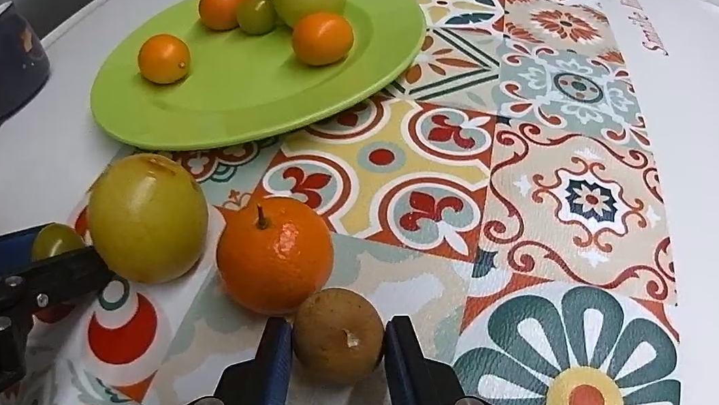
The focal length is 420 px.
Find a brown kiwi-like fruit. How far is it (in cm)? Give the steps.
Location: (337, 326)
Edges: (328, 382), (347, 289)
Apparent size = √((347 − 328)² + (382 − 289)²) = 95 px
Actual size ≈ 2.7 cm
Distance from the camera = focal length × actual size / apparent size = 420 × 2.7 / 95 = 11.9 cm
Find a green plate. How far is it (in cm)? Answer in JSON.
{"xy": [246, 86], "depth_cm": 23.4}
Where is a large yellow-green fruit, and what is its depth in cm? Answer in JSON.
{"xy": [148, 209], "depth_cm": 13.5}
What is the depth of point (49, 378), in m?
0.14
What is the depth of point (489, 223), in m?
0.16
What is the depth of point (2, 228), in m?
0.20
